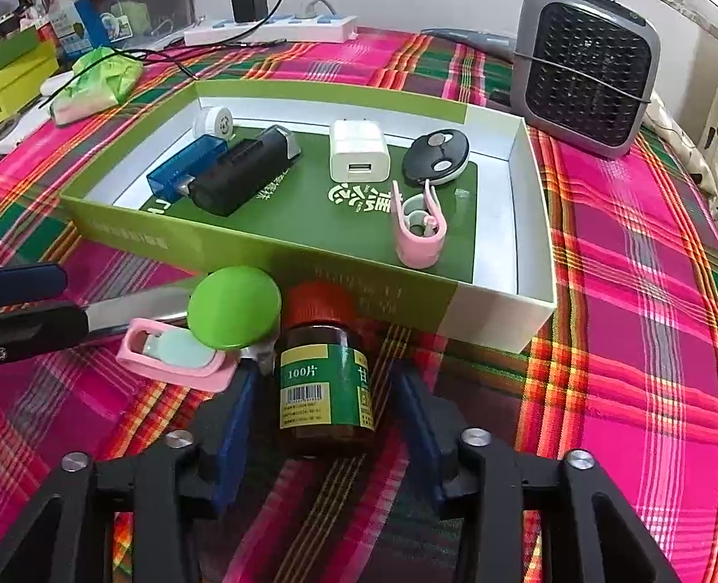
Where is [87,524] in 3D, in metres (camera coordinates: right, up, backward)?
(-0.051, -0.046, -0.044)

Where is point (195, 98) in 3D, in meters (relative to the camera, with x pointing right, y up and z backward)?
(-0.123, 0.148, -0.230)

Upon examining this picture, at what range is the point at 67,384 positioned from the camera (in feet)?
0.39

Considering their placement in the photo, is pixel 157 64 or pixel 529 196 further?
pixel 157 64

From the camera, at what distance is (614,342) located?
0.14 metres

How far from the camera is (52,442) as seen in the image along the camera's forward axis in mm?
103

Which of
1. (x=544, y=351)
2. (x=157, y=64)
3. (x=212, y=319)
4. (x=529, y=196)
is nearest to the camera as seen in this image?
(x=212, y=319)

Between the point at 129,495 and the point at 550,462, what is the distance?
0.324 feet

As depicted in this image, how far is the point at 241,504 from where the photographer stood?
0.10m

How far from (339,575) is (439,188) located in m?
0.19

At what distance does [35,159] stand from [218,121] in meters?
0.23

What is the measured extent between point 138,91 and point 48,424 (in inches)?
14.28

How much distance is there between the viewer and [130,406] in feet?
0.39

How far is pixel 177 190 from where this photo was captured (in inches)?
7.03

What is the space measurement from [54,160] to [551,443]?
413 millimetres

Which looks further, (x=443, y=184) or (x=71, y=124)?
(x=71, y=124)

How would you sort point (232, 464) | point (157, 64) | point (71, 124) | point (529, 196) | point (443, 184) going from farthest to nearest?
point (157, 64) → point (71, 124) → point (443, 184) → point (529, 196) → point (232, 464)

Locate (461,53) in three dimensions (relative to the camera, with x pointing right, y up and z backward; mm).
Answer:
(138, 297, -377)

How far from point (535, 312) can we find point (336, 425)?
0.08 meters

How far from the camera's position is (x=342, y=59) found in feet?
1.10

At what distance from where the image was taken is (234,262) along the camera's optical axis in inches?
5.51

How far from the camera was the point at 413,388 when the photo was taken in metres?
0.10

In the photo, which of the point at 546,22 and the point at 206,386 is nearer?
the point at 206,386
